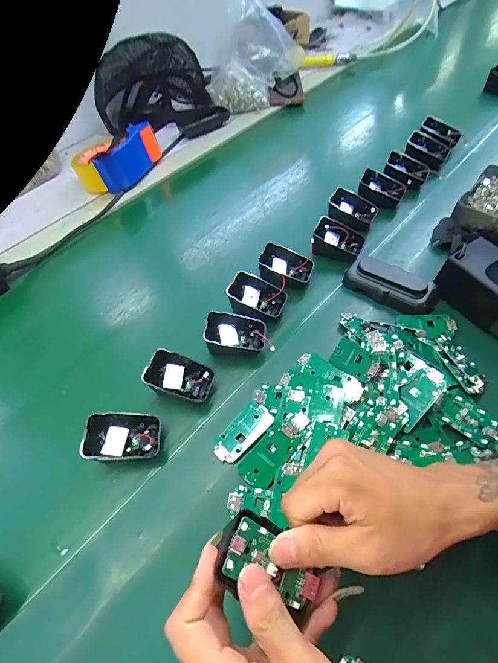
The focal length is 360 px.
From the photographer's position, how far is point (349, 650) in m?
0.259

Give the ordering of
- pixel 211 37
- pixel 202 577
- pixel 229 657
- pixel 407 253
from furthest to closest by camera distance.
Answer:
pixel 211 37
pixel 407 253
pixel 202 577
pixel 229 657

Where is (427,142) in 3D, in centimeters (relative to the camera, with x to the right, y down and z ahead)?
(30.5, -32.4, 61.2)

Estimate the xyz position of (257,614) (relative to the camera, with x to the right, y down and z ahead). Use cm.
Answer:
(0.5, 15.4, 19.4)

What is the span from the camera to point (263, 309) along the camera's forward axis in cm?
44.2

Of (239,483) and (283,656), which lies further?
(239,483)

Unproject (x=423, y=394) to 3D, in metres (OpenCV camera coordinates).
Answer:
(0.165, 0.059, 0.337)

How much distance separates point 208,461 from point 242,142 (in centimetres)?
76.1

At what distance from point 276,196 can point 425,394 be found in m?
0.407

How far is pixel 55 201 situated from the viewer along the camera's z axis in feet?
2.118

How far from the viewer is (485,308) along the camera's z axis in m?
0.395

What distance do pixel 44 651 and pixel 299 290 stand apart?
16.36 inches

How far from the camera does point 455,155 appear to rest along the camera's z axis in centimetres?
66.0

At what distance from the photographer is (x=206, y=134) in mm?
759

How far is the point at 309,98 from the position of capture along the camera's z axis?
1.084m

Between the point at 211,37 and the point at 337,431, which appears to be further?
the point at 211,37

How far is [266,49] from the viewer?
0.708m

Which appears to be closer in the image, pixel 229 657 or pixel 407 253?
pixel 229 657

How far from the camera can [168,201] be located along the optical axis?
29.75 inches

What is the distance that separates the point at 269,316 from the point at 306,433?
15.6 centimetres

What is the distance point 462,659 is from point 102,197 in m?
0.734

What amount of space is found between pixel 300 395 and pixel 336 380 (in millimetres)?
41

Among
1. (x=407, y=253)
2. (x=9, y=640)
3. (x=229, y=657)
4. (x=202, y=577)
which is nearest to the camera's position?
(x=229, y=657)
